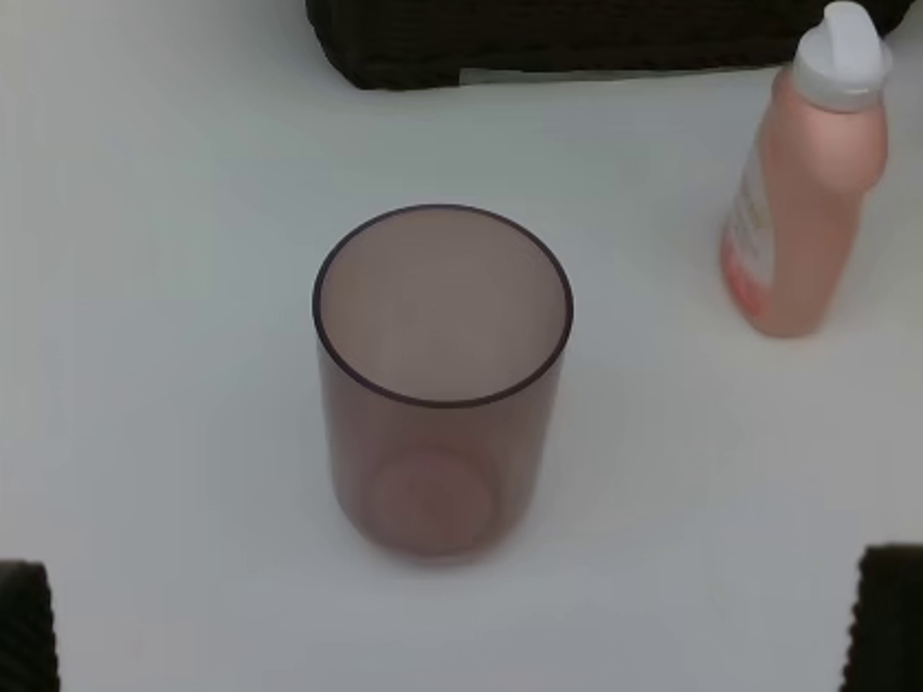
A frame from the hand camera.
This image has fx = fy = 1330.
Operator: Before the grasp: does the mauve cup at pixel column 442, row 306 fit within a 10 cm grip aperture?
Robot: yes
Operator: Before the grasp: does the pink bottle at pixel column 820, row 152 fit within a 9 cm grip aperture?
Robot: yes
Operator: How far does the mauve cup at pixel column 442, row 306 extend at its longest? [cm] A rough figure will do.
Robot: about 11 cm
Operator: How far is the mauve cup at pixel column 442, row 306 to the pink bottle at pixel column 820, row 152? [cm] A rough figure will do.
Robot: about 13 cm
